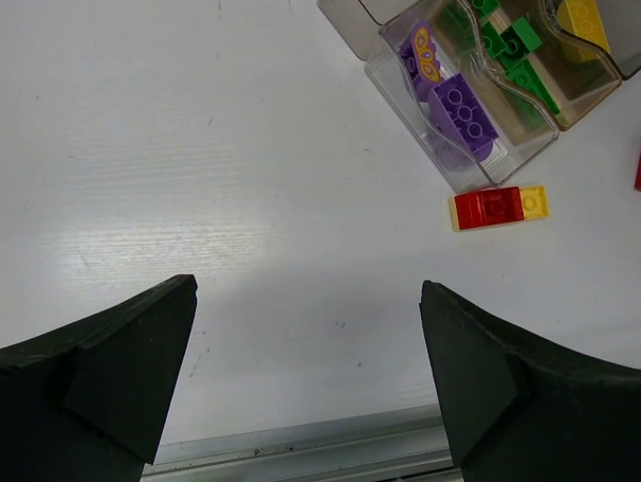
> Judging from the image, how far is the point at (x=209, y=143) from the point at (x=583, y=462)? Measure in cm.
35.2 cm.
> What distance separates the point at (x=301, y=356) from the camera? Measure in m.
0.365 m.
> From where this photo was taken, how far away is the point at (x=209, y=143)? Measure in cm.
36.4 cm.
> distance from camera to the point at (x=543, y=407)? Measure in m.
0.067 m.
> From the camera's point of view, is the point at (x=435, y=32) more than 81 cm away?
No.
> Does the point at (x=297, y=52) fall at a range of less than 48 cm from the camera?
Yes.
